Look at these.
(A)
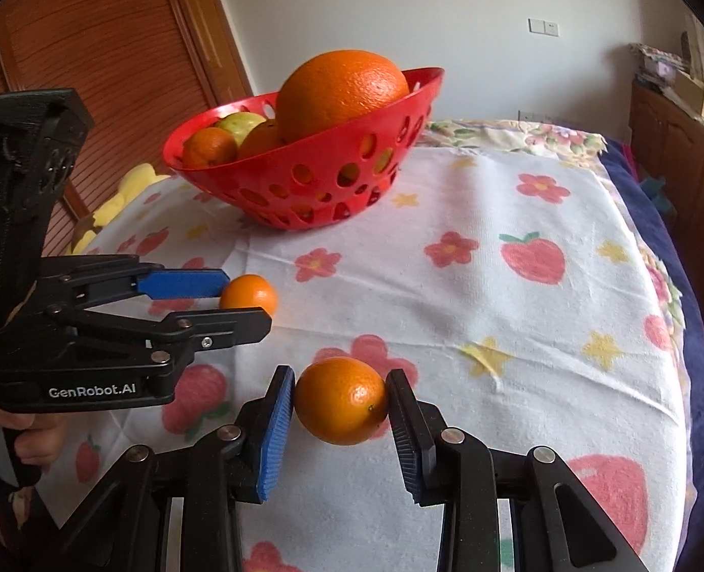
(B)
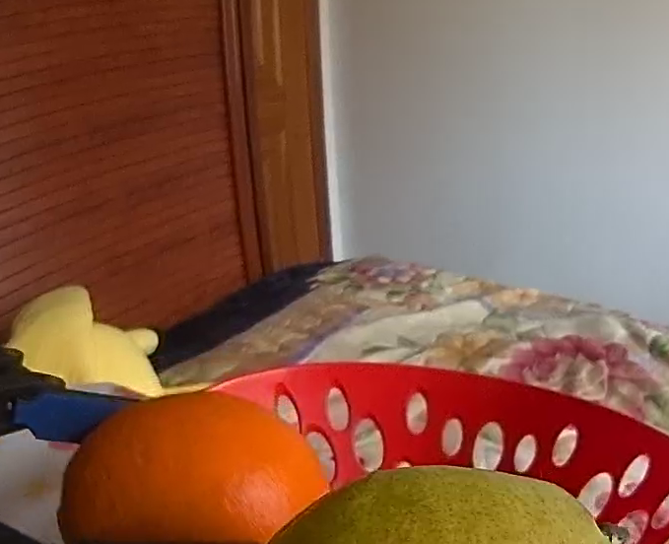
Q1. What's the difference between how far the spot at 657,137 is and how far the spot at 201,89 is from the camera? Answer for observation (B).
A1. 47.0 cm

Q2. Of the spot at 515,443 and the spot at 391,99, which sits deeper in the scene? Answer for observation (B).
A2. the spot at 391,99

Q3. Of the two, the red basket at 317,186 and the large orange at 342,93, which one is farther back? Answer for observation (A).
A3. the red basket

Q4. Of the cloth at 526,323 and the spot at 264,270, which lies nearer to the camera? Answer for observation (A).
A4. the cloth at 526,323

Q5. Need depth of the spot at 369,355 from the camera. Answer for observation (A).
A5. 15.9 cm

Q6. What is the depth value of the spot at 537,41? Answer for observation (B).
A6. 171.1 cm

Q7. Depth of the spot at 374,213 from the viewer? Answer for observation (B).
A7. 228.9 cm

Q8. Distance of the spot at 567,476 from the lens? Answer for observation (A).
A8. 5.4 cm

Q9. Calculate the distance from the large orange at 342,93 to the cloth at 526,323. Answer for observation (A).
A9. 15.8 cm

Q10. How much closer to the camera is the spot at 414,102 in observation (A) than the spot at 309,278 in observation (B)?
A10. 116.6 cm

